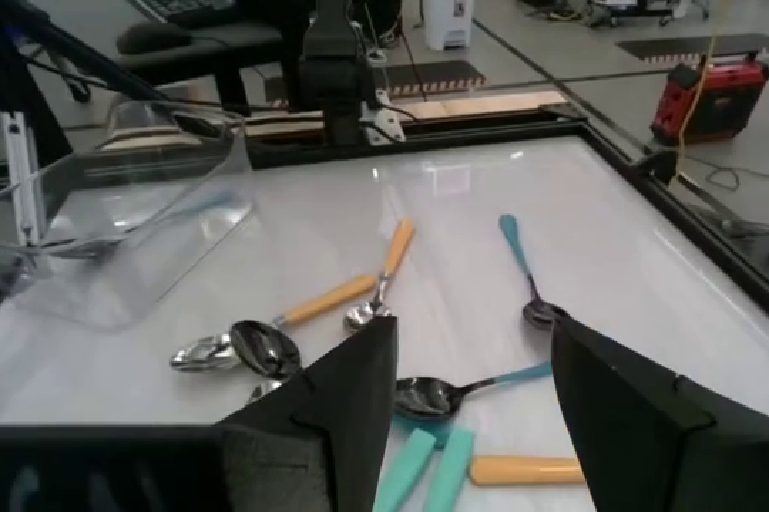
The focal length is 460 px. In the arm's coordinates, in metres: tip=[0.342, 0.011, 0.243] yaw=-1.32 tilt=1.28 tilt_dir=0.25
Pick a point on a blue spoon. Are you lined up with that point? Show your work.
Blue spoon: at (510, 232)
Spot straight below the gripper: below the picture
Gap right in the picture ≈ 0.076 m
Gap up in the picture ≈ 0.365 m
Picture right, in the arm's axes = (cos(yaw), sin(yaw)) = (cos(-1.32), sin(-1.32)) = (0.248, -0.969)
Picture up, in the arm's axes = (-sin(yaw), cos(yaw)) = (0.969, 0.248)
Move = gap right × picture right + gap up × picture up = 0.076 × (0.248, -0.969) + 0.365 × (0.969, 0.248) = (0.373, 0.017) m
New position = tip + move = (0.342, 0.011) + (0.373, 0.017) = (0.715, 0.028) m
Distance to move = √(0.373² + 0.017²) = 0.373 m
Lined up (within 0.02 m)? 0.373 ≥ 0.02, so no
